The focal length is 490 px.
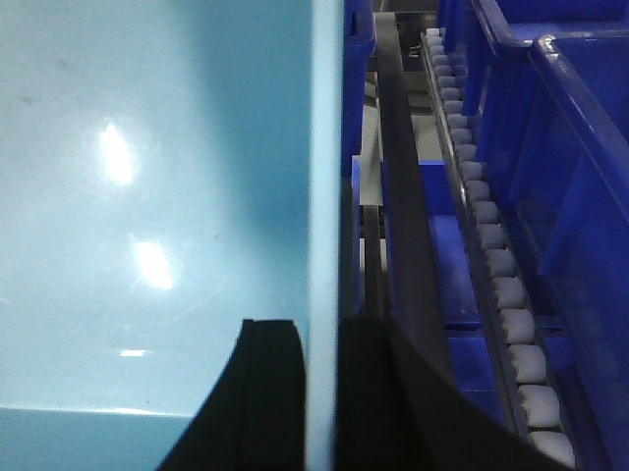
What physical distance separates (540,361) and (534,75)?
0.807 ft

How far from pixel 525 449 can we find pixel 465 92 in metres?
0.651

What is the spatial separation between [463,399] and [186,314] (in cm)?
15.8

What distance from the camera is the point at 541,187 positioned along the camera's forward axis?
1.521 ft

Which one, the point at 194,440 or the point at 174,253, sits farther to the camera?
the point at 174,253

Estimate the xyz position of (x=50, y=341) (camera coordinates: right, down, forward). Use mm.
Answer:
(-113, 53, 211)

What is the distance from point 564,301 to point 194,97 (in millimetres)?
350

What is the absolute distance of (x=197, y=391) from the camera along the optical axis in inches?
8.77

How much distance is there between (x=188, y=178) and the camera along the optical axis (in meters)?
0.206

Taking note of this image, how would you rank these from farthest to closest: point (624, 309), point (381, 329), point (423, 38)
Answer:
point (423, 38) > point (624, 309) > point (381, 329)

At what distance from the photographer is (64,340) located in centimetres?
21.1

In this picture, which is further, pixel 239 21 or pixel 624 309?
pixel 624 309

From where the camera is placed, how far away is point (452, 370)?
34.5 centimetres

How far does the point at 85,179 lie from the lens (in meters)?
0.201

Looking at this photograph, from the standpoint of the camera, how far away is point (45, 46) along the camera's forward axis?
0.189m

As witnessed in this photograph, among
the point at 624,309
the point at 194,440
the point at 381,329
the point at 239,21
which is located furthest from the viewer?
the point at 624,309

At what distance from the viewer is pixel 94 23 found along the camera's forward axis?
0.624 ft

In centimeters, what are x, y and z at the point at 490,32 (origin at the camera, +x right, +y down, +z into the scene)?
(16.7, -17.7, 46.3)

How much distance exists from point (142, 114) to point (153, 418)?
0.444 feet

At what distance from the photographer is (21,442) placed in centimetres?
20.6

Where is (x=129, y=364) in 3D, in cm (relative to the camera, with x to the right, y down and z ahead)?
(-8.2, 6.4, 21.6)

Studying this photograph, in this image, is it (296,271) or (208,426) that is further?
(296,271)
